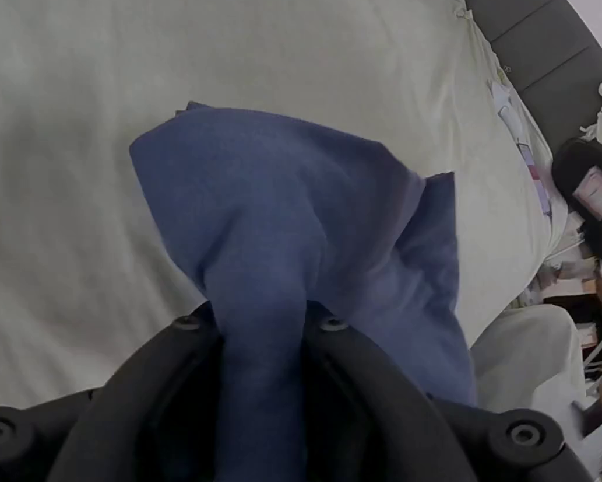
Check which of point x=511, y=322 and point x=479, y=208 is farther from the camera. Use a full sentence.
Looking at point x=511, y=322 and point x=479, y=208, the one further back is point x=511, y=322.
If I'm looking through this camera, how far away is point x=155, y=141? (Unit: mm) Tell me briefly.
Looking through the camera, point x=155, y=141 is about 117 mm away.
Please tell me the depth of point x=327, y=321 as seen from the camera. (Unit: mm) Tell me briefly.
Point x=327, y=321 lies at roughly 104 mm from the camera.
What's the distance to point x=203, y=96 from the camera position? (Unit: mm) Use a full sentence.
The distance from the camera to point x=203, y=96 comes out to 180 mm.
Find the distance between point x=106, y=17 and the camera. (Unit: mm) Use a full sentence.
Relative to the camera, point x=106, y=17 sits at a depth of 145 mm.
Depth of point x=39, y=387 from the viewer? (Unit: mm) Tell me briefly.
Measured from the camera, point x=39, y=387 is 101 mm away.
